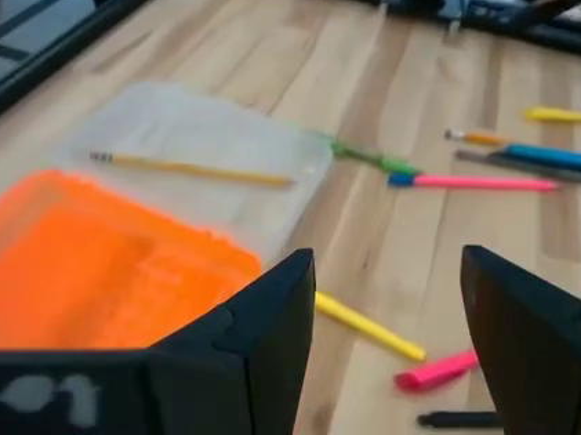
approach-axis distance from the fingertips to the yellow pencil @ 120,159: 11.9 inches
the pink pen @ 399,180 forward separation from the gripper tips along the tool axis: 12.5 inches
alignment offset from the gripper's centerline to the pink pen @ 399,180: Right: 1.4 inches; down: 3.3 inches
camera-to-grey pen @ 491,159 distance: 18.8 inches
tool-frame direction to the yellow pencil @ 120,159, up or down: Down
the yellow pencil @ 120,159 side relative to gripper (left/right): Left
